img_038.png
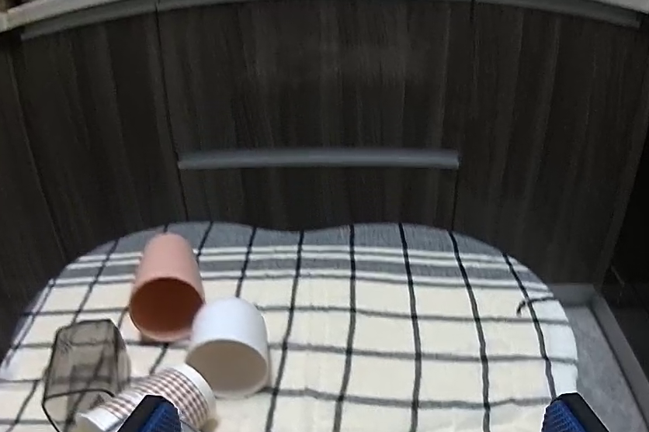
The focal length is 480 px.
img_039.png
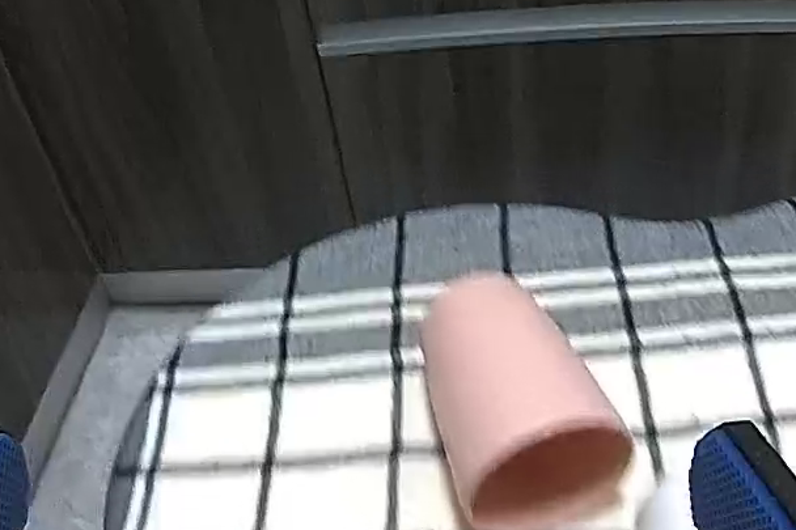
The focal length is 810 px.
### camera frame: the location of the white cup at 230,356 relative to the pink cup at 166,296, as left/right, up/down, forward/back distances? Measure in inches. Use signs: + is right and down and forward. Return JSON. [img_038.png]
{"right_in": 3.7, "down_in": 1.6, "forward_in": -3.6}

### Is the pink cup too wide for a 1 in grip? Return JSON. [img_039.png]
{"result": true}

